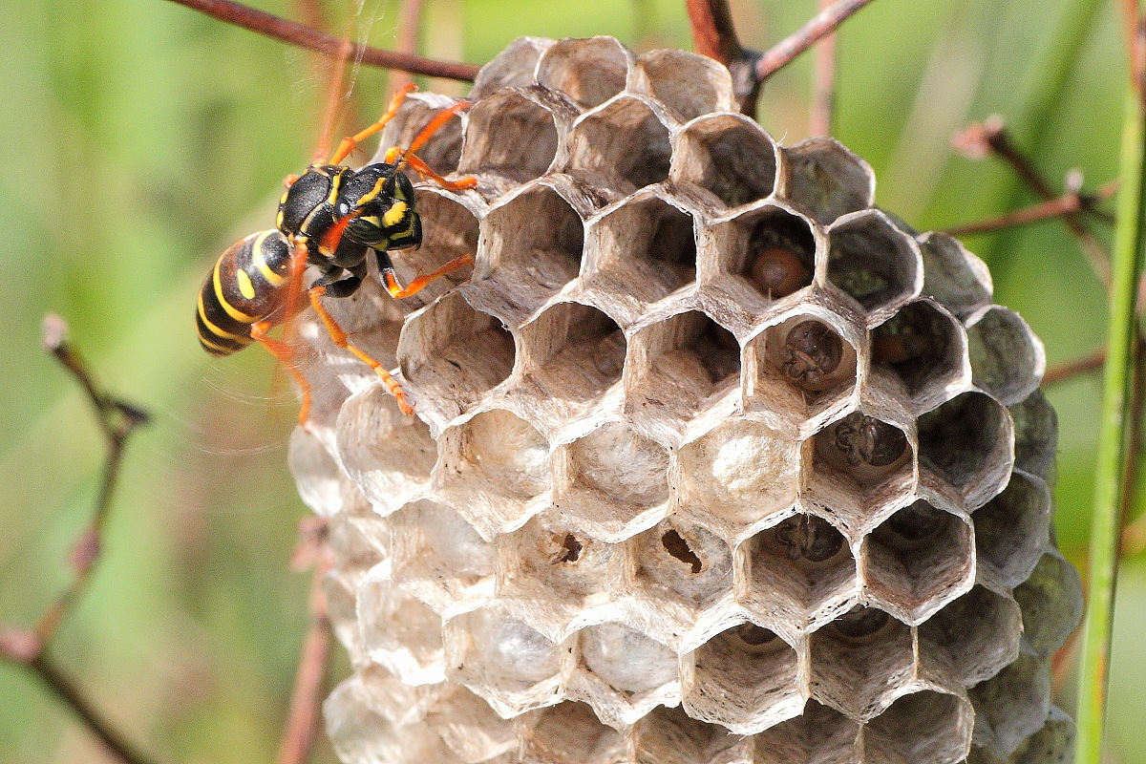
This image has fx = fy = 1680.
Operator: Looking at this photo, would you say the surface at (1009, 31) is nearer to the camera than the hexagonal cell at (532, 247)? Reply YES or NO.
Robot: NO
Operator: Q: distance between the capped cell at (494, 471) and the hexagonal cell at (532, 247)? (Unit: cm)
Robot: Estimated: 1.0 cm.
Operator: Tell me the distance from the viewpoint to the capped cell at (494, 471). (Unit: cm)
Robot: It's 7.6 cm away.
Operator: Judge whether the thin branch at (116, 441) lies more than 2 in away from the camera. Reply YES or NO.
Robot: YES
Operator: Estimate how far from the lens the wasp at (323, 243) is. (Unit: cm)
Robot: Close to 7.7 cm.
